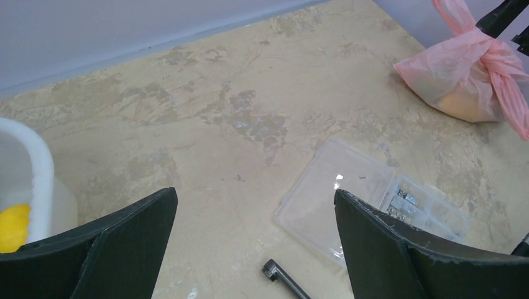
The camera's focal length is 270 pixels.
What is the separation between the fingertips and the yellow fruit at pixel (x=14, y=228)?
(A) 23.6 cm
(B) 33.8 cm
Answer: B
